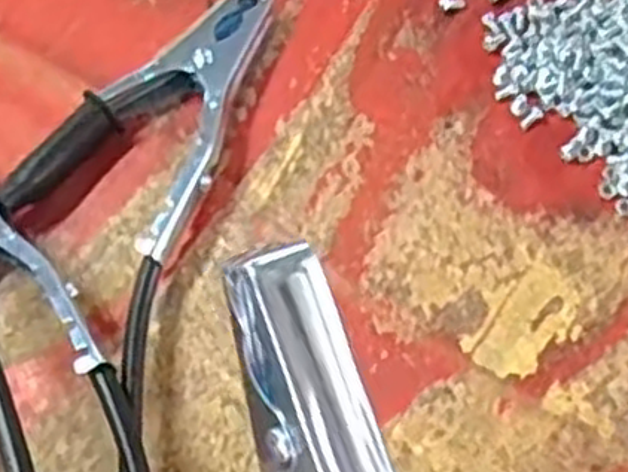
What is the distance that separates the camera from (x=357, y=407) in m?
0.23

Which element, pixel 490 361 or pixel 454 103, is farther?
pixel 454 103

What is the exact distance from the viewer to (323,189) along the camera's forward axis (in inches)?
16.85

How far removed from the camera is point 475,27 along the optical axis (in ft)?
1.46

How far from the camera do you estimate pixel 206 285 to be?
418 millimetres

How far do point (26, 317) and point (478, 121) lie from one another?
0.705 ft

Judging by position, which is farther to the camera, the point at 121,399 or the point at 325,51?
the point at 325,51

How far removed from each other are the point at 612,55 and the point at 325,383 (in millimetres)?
262

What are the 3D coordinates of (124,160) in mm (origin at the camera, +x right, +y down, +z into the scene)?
(-86, -35, 445)

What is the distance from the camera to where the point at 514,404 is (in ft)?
1.26

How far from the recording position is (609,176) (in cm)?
40.8

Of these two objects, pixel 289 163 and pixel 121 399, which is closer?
pixel 121 399

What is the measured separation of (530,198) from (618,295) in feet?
0.18

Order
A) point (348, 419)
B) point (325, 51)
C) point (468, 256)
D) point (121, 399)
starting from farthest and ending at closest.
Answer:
point (325, 51)
point (468, 256)
point (121, 399)
point (348, 419)

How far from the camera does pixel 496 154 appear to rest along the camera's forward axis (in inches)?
16.67

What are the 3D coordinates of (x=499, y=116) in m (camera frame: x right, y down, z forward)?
(0.083, -0.054, 0.428)

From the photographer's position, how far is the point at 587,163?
0.41m

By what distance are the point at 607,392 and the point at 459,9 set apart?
0.19 metres

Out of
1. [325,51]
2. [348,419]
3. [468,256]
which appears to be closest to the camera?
[348,419]

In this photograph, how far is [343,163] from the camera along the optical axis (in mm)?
430

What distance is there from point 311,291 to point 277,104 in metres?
0.23

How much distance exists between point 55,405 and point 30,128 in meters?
0.13

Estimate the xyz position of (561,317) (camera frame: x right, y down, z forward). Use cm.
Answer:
(10.3, 3.4, 39.4)
